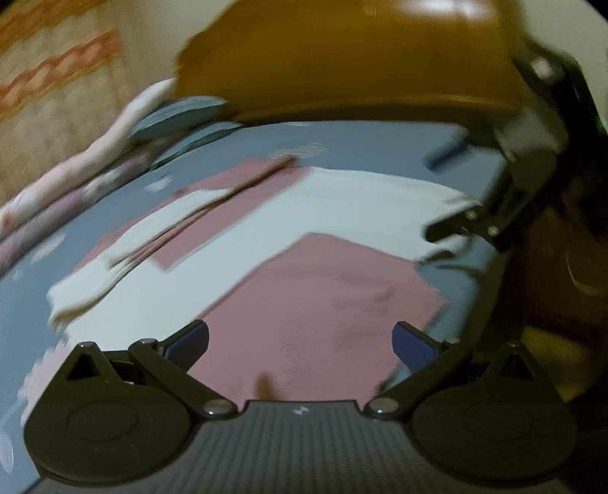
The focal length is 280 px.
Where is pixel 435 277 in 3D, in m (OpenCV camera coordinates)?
(0.116, 0.017, 0.224)

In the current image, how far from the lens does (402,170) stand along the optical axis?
0.401 m

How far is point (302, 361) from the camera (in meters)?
0.184

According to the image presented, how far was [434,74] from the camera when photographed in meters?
0.546

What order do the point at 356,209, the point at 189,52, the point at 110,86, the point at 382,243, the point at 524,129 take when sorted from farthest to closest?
the point at 110,86
the point at 189,52
the point at 356,209
the point at 382,243
the point at 524,129

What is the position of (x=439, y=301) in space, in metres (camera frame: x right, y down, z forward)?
(0.108, 0.035, 0.201)

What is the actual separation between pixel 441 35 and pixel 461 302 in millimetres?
679

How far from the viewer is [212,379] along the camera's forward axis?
18.3cm

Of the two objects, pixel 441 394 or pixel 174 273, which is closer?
pixel 441 394

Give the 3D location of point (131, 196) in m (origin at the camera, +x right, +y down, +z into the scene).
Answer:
(-0.479, -0.172, 0.689)

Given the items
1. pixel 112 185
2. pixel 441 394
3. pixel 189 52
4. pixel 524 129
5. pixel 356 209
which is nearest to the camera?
pixel 441 394

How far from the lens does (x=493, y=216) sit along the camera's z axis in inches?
6.09

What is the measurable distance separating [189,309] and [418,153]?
44.3 cm

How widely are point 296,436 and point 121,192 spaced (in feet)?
3.235

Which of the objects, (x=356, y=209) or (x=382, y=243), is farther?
(x=356, y=209)

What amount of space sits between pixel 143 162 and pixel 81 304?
0.869 meters

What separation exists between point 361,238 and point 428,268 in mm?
78

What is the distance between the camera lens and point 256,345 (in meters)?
0.201

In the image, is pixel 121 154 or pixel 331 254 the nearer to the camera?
pixel 331 254

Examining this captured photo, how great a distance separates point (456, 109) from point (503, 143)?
50.6 cm

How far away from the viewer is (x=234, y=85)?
1.071m

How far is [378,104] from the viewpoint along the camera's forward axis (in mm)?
694

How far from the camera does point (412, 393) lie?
0.066 metres
